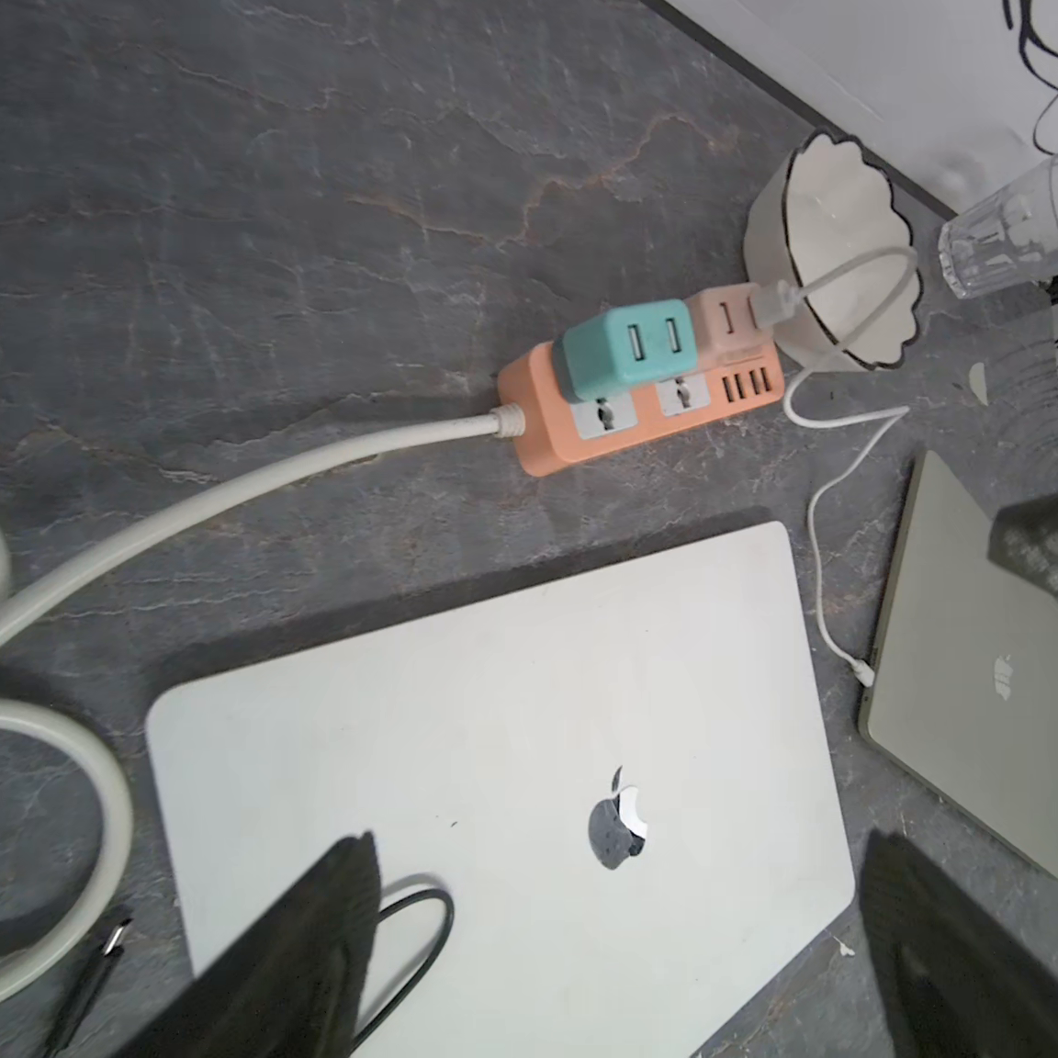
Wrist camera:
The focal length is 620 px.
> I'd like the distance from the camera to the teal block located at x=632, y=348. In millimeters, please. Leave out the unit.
227
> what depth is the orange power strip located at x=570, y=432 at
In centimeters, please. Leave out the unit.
26.0
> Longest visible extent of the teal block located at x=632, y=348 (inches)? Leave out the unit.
2.0
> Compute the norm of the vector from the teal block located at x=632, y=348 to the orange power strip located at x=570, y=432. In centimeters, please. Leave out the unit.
4.8
